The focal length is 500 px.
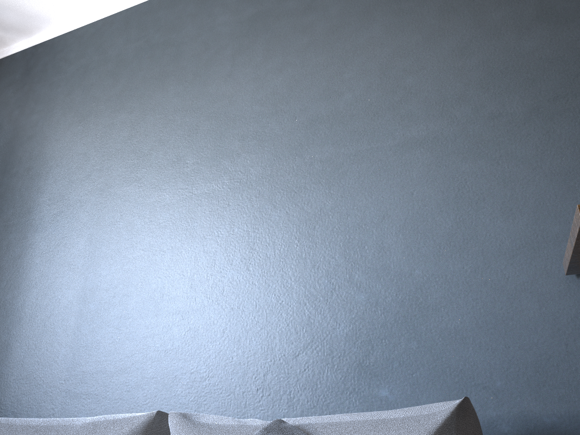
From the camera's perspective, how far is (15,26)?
3.01 meters

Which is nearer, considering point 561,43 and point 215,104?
point 561,43

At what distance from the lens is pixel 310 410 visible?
5.37 feet

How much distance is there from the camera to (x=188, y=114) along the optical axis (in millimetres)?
2336

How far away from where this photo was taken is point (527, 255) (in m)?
1.54

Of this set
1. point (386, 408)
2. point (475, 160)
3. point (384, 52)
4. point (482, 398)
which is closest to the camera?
point (482, 398)

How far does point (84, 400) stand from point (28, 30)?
227 centimetres

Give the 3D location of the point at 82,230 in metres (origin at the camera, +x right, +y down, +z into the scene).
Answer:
(-0.97, 0.02, 2.35)

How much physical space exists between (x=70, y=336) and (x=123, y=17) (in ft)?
5.81

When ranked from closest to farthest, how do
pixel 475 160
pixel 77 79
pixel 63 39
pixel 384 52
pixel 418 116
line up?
pixel 475 160, pixel 418 116, pixel 384 52, pixel 77 79, pixel 63 39

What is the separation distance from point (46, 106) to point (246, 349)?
75.9 inches

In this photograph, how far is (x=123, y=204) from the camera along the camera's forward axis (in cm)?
230

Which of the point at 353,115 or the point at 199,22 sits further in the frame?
the point at 199,22

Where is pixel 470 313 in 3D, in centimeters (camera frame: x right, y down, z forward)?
(56, 27, 155)

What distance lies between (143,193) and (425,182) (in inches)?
49.3

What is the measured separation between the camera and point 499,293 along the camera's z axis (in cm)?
153

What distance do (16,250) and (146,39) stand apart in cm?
127

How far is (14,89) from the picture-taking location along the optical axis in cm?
300

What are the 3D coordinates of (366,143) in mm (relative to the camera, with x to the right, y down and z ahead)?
(289, -311, 1903)

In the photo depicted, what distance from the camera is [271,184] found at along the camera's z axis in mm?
2013

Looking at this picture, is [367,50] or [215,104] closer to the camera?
[367,50]

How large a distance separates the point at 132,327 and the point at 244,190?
72 cm

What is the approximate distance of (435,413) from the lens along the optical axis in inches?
48.2
